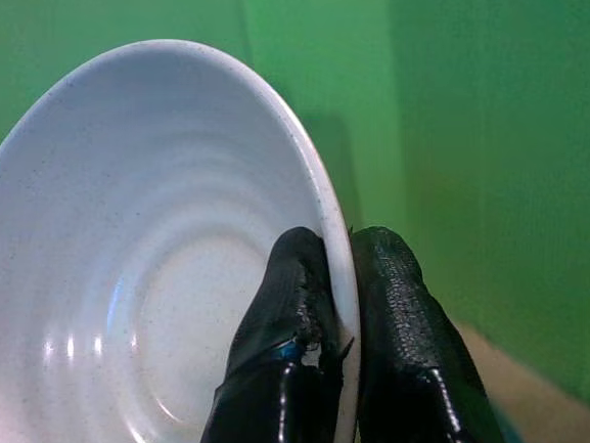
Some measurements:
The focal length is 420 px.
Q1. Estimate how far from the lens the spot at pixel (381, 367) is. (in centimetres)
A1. ~6.0 centimetres

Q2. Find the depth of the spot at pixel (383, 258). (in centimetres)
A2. ~7.5 centimetres

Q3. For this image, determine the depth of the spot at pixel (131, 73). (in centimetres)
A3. ~12.7 centimetres

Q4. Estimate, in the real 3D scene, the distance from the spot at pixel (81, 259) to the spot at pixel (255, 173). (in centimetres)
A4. ~8.4 centimetres

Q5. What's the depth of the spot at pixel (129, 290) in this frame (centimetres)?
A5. ~15.7 centimetres

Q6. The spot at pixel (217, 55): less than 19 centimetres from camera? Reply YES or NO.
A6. YES

